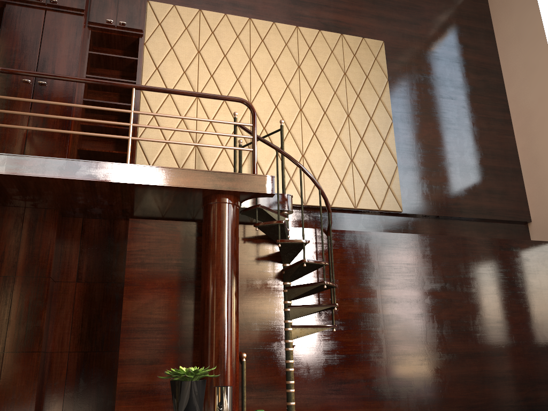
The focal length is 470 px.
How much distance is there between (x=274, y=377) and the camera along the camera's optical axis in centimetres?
400

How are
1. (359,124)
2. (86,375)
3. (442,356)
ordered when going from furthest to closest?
(359,124) → (442,356) → (86,375)

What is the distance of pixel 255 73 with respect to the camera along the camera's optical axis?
18.2ft

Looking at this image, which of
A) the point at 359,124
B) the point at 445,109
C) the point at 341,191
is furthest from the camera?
the point at 445,109

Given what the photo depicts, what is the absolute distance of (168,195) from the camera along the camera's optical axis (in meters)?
3.95

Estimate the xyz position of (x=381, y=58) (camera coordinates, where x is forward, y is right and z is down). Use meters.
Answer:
(6.14, 1.39, -1.91)

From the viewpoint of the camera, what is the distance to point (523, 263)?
5.07 meters

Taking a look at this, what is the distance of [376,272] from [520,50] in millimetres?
4047

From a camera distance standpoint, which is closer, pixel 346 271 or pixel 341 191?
pixel 346 271

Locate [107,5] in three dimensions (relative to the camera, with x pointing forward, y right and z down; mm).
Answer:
(4935, -1728, -2084)

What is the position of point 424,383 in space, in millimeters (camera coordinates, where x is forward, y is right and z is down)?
(4355, 1382, 1633)

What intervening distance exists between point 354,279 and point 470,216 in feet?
7.16

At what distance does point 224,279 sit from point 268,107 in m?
2.43

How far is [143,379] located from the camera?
3725 mm

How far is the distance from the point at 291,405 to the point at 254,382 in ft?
1.19

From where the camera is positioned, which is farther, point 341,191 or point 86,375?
point 341,191

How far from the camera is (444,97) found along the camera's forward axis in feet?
20.6

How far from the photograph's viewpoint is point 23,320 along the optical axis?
3.90 metres

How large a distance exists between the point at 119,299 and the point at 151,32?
2973 millimetres

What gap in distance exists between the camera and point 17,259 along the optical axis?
4.03 meters

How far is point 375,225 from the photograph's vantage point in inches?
216

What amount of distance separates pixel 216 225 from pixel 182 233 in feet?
1.46
